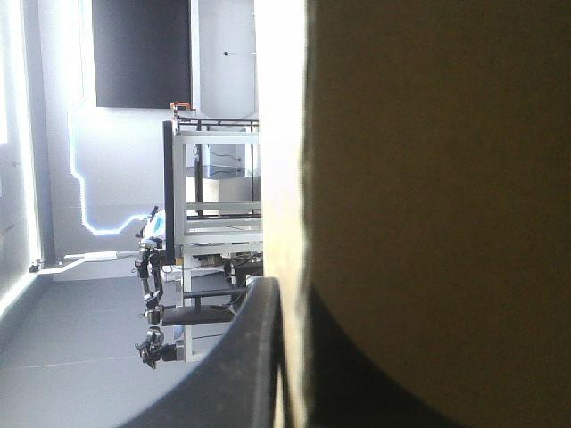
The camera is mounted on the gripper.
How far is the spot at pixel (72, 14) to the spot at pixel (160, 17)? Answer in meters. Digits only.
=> 0.96
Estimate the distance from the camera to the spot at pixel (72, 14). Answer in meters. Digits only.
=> 5.09
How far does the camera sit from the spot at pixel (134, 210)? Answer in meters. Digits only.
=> 5.30
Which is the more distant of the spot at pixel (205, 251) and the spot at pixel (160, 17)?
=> spot at pixel (160, 17)
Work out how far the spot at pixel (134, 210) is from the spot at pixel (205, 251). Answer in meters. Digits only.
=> 2.16
